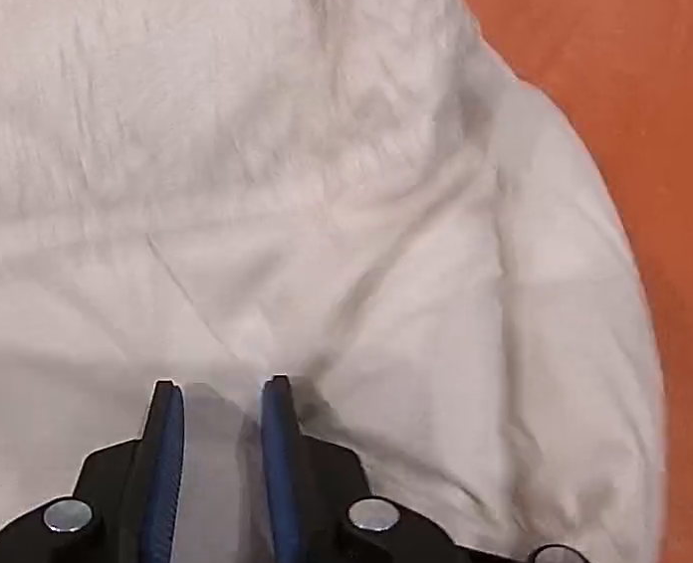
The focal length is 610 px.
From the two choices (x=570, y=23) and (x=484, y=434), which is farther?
(x=570, y=23)

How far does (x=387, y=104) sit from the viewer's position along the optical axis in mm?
148

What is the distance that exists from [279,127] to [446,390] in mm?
75

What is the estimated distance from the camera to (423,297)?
13.8 centimetres

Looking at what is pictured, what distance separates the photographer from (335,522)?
0.08m

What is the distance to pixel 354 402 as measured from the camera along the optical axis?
0.13 meters

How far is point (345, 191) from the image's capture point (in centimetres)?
14.9

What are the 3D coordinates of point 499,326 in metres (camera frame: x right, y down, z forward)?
(0.033, 0.010, 0.131)

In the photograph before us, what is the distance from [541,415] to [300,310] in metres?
0.06

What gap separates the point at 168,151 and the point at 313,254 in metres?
0.05

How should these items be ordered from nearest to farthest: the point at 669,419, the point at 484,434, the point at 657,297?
the point at 484,434
the point at 669,419
the point at 657,297

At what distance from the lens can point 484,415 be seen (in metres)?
0.12

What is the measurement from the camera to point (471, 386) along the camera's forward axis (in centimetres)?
12.5

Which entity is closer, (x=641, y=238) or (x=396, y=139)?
(x=396, y=139)

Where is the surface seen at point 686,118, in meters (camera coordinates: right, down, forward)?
(0.162, -0.071, 0.248)

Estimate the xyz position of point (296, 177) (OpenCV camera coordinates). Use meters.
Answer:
(-0.012, -0.026, 0.151)

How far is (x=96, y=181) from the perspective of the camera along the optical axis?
15.1 cm

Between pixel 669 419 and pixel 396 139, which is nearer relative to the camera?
pixel 396 139

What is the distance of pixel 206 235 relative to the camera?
14.9 cm

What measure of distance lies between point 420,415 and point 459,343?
18mm

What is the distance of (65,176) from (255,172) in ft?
0.17

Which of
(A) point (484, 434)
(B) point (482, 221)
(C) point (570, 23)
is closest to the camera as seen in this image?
(A) point (484, 434)
